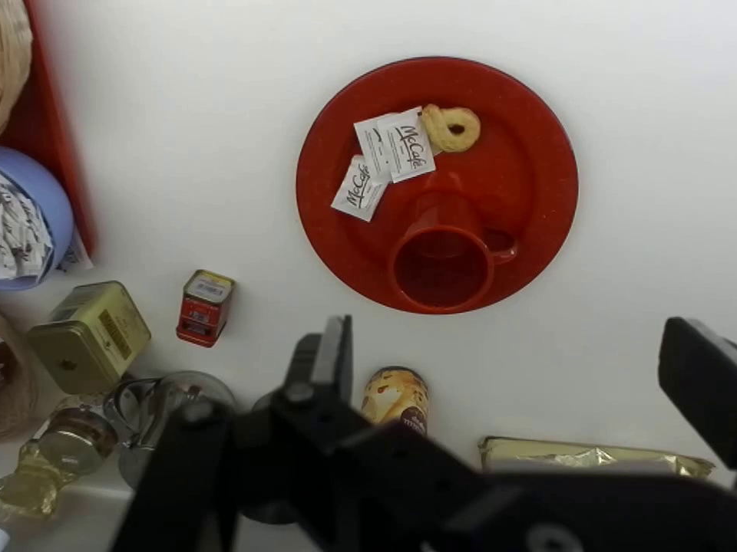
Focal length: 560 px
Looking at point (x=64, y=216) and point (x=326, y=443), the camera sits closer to point (x=326, y=443).
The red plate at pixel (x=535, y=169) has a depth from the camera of 47.5 cm.
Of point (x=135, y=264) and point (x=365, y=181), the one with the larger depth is point (x=135, y=264).
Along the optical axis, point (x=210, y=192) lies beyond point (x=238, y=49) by 7.7 cm.
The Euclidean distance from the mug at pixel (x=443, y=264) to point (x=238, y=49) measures 25.2 cm.
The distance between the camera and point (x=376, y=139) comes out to 48.0 cm.
